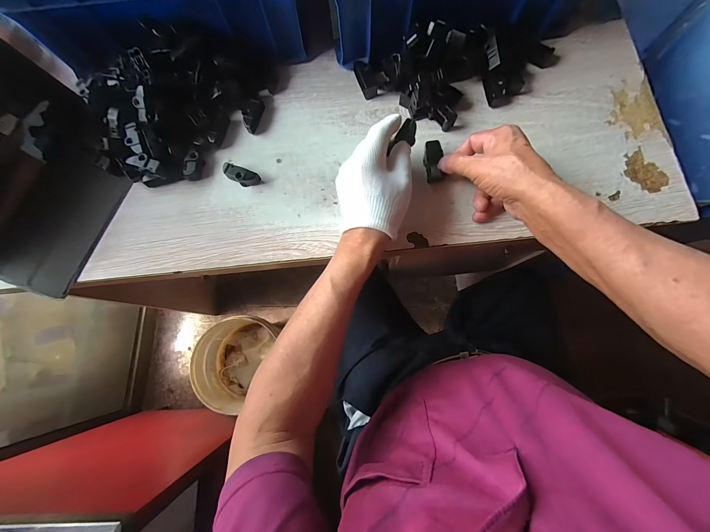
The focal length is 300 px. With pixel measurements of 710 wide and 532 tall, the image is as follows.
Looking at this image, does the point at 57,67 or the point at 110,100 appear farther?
the point at 57,67

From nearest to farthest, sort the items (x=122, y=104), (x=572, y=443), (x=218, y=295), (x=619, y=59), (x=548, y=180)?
(x=572, y=443) → (x=548, y=180) → (x=122, y=104) → (x=619, y=59) → (x=218, y=295)

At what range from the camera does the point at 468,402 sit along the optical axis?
310mm

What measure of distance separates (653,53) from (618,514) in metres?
0.990

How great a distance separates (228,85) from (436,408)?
47.4 cm

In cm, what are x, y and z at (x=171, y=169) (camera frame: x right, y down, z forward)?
(-23.1, -12.1, 37.8)

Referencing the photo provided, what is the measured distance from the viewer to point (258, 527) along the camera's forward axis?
21.5 centimetres

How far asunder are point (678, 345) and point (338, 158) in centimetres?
38.8

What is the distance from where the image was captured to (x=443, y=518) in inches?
7.87

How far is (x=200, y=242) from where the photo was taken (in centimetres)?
37.9

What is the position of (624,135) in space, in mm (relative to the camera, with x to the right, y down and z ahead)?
(352, -170, 393)

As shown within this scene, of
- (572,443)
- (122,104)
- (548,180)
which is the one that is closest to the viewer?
(572,443)

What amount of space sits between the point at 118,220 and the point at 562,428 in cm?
52.4

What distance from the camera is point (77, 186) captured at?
15.95 inches

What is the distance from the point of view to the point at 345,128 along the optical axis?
410mm

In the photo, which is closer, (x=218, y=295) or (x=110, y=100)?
(x=110, y=100)

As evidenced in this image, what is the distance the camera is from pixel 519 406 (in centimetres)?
27.6

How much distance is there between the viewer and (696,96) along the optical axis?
64.5 cm

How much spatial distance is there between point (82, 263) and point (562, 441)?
0.537 m

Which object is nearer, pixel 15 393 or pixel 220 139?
pixel 220 139

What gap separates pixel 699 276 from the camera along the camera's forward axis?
230mm

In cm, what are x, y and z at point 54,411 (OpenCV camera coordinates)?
(-92.4, 44.9, 92.5)

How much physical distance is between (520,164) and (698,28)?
2.500ft
